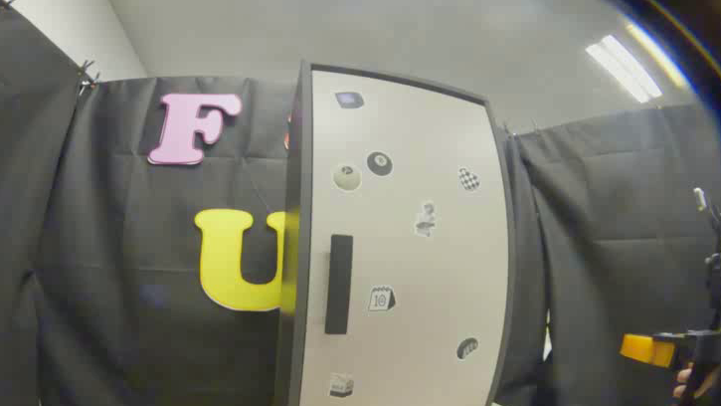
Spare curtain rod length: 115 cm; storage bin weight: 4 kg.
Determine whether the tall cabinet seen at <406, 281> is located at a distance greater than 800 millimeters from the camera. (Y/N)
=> N
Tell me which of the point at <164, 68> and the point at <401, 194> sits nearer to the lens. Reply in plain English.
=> In the comparison between the point at <164, 68> and the point at <401, 194>, the closer to the camera is the point at <401, 194>.
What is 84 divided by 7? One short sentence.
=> 84 divided by 7 is 12.
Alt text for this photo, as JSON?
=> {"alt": "A pale, dark-edged door with stickers and a black handle, in front of black curtains with colourful letters"}
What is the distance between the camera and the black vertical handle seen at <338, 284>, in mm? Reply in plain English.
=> Looking through the camera, the black vertical handle seen at <338, 284> is about 385 millimeters away.
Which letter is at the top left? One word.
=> F
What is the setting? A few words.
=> Indoors, surrounded by black curtains
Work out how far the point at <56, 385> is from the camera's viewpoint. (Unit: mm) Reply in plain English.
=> From the lens, the point at <56, 385> is about 438 millimeters away.
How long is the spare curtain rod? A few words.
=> 115 cm
